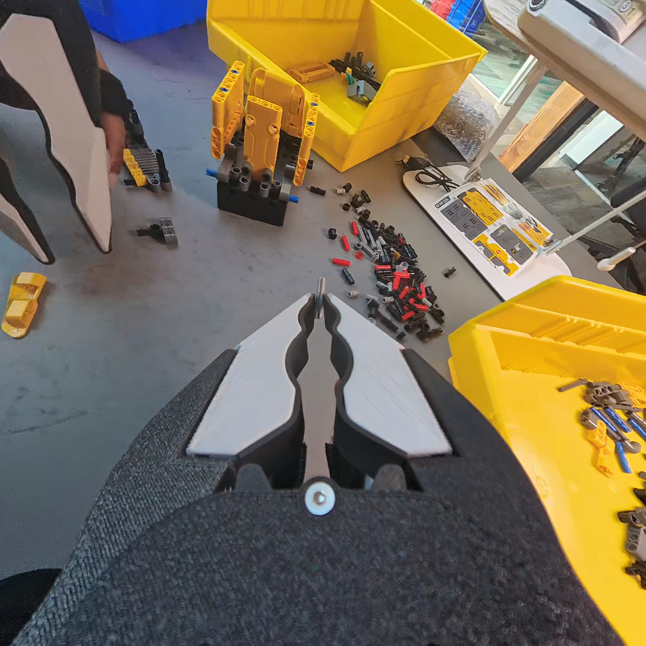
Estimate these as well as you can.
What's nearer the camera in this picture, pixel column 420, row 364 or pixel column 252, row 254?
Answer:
pixel column 420, row 364
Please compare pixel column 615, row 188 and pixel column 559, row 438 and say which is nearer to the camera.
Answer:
pixel column 559, row 438
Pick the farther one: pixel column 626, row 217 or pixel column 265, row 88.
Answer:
pixel column 626, row 217
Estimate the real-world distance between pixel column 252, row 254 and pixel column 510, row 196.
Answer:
425 mm
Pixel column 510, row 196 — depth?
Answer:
421 mm
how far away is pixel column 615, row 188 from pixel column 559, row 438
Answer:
4074 mm
